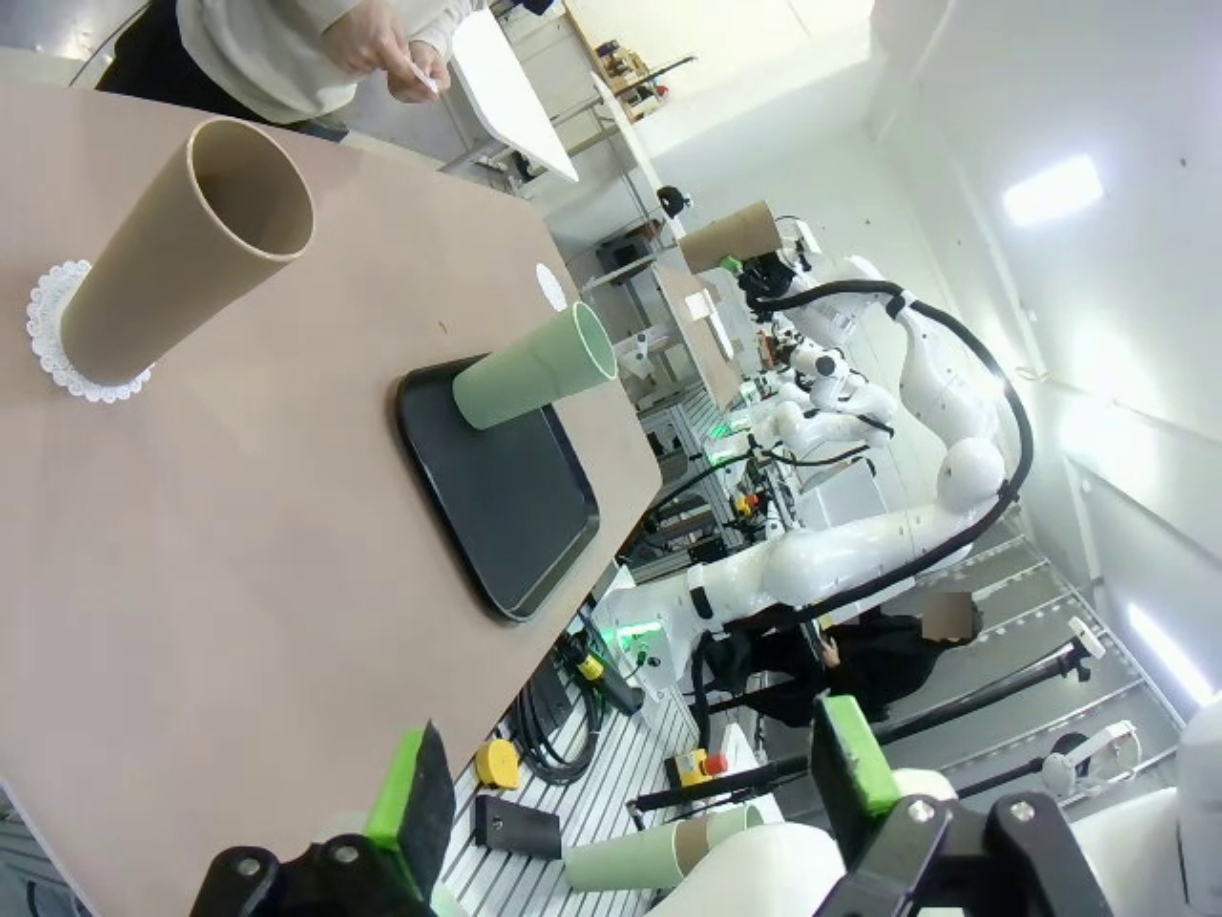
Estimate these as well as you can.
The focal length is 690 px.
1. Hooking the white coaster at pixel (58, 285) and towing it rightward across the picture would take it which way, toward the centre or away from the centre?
toward the centre
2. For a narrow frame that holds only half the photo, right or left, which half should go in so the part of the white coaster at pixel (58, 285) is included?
left
